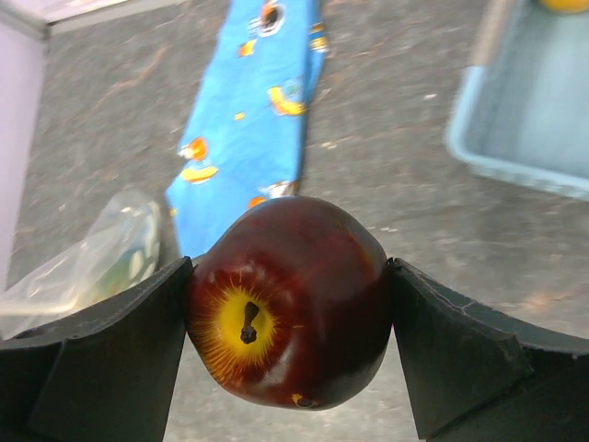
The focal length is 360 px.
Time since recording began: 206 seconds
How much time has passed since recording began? 206 seconds have passed since recording began.
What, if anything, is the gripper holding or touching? The gripper is holding a shiny dark red apple.
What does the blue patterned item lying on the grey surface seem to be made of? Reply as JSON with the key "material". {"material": "fabric"}
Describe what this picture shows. A dark red apple sits between two black gripper fingers above a grey surface, with a blue patterned cloth, a clear container-like object and part of a light blue tray behind it.
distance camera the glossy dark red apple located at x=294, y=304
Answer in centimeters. 10.6
